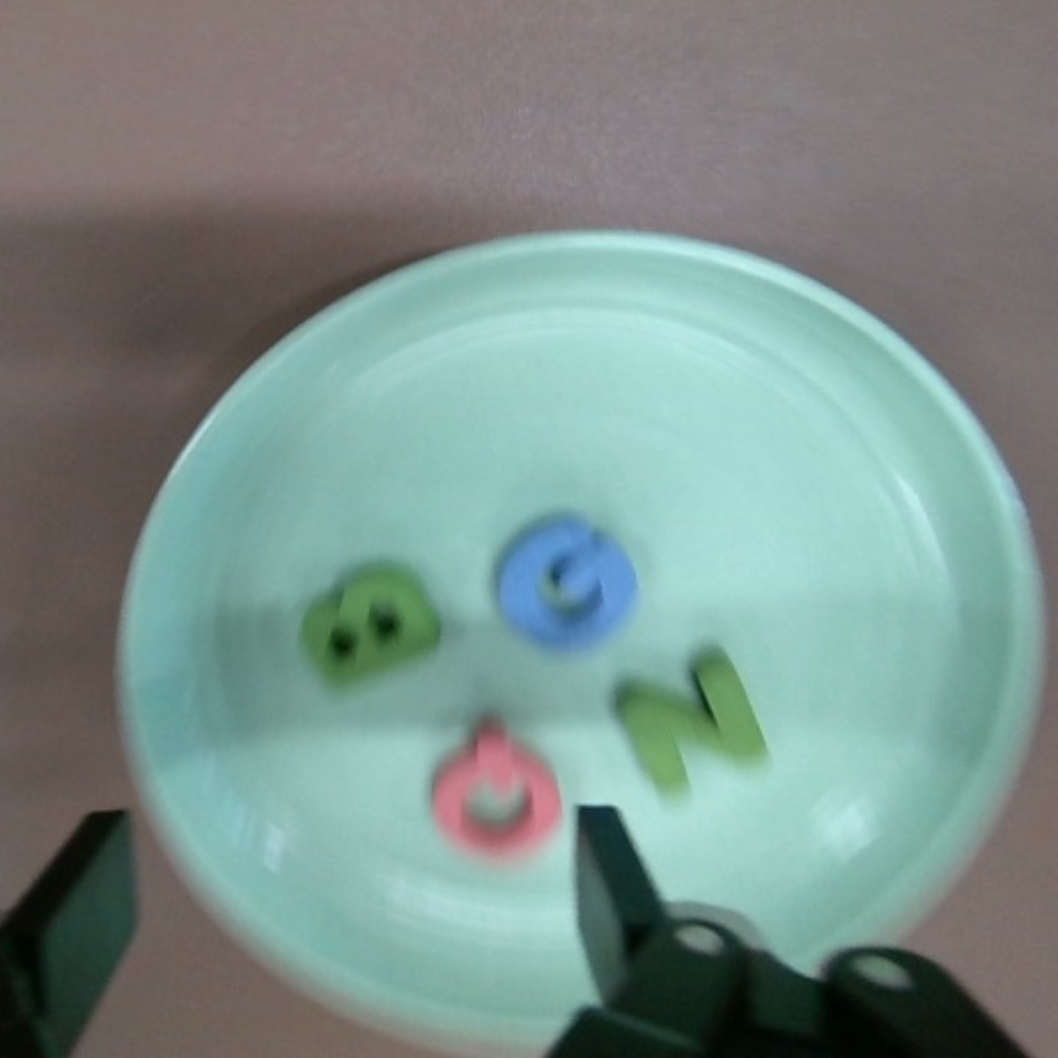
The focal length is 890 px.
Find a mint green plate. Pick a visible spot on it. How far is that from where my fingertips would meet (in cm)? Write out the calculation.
Where the fingertips would meet: pixel (353, 834), depth ≈ 16.4 cm
Mint green plate: pixel (811, 506), depth ≈ 19.8 cm
Ahead = object depth − fingertip depth = 19.8 − 16.4 = 3.4 cm
Right of the fingertips ≈ 10.0 cm
Down from the fingertips ≈ -6.1 cm
Distance = √(ahead² + right² + down²) = √(3.4² + 10.0² + (-6.1)²) = 12.2 cm
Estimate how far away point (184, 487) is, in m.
0.183
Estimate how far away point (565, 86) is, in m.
0.179
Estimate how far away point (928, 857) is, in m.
0.201
